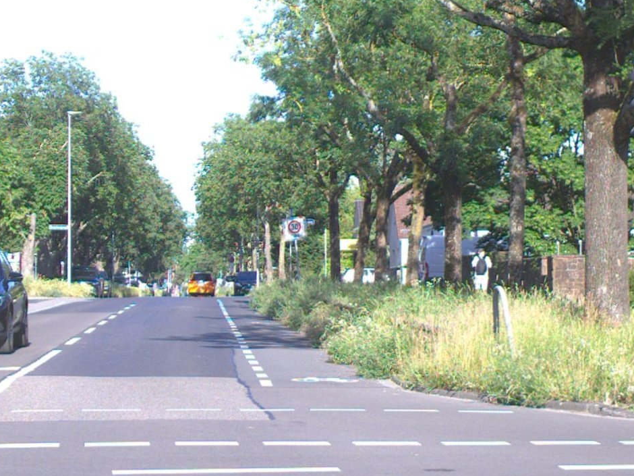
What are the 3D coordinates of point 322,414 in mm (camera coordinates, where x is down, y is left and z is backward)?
(1539, -50, -20236)

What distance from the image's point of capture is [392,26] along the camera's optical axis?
4606 centimetres

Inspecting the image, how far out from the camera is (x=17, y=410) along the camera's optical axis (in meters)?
20.7

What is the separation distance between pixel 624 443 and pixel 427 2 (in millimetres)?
28042

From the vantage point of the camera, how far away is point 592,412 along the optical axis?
70.3 ft

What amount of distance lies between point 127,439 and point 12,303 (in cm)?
1665

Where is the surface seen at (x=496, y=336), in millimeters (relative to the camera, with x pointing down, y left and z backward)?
(1040, -1901, -24626)

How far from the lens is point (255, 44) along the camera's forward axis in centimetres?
6335

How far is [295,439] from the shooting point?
58.3 feet

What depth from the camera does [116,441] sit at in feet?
57.1

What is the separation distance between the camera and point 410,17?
147ft

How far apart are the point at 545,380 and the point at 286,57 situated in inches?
1611

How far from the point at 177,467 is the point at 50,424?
381 centimetres

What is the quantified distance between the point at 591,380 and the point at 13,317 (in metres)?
13.9

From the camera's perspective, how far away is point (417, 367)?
27.2 meters

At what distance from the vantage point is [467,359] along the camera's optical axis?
80.6 ft

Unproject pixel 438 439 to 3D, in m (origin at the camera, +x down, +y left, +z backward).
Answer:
(1.55, -0.94, -17.99)
